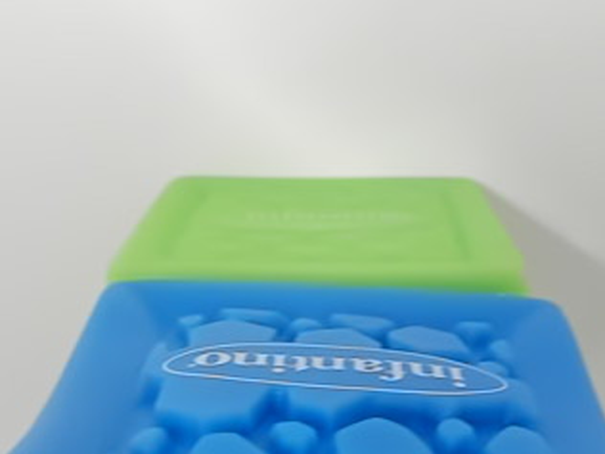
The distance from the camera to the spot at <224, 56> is 15.9 cm.
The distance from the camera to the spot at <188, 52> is 15.9 cm.
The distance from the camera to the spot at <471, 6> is 15.6 cm.
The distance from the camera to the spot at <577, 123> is 16.0 cm.
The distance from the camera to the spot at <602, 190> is 16.3 cm.
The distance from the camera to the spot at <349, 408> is 8.4 cm.
